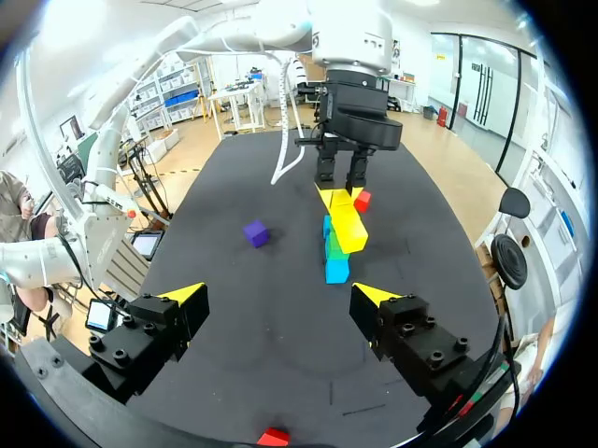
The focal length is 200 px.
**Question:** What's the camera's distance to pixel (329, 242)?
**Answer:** ~28.4 cm

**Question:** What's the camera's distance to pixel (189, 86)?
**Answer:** ~324.0 cm

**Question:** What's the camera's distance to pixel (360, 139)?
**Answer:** ~17.0 cm

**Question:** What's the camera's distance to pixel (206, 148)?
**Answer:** ~242.1 cm

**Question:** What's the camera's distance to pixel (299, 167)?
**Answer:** ~51.1 cm

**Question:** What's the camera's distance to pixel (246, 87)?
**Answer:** ~194.9 cm

